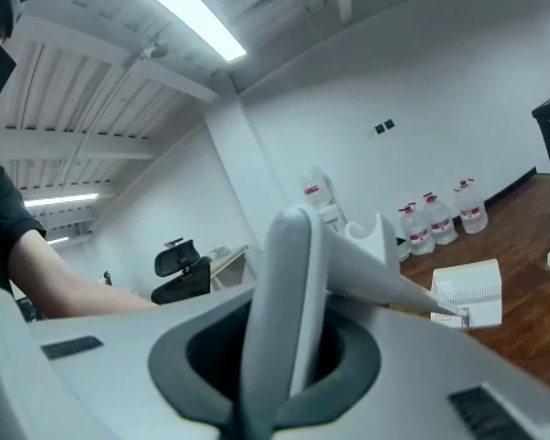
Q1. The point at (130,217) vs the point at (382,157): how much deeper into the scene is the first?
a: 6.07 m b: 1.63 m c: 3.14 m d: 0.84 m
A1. b

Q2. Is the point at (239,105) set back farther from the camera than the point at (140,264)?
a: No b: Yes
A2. a

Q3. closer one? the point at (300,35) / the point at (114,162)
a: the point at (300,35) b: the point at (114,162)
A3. a

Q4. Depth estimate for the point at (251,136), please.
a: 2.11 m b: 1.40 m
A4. a

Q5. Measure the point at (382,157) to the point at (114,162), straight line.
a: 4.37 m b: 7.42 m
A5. a

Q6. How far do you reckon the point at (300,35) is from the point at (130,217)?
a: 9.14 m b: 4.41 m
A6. b

